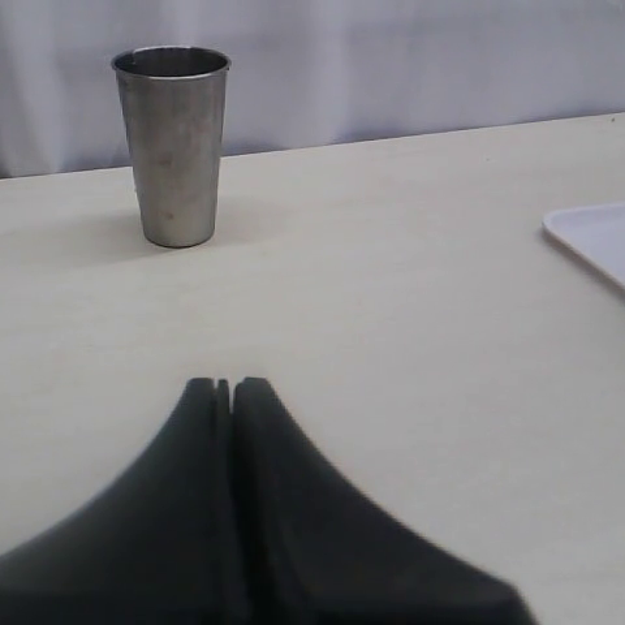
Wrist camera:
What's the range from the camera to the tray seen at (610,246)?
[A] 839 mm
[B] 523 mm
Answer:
B
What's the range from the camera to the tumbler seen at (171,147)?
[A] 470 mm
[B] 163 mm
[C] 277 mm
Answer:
A
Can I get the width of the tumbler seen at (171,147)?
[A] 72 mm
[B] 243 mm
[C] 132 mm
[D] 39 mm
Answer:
A
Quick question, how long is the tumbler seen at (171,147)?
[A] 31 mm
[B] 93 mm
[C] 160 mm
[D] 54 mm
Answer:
C
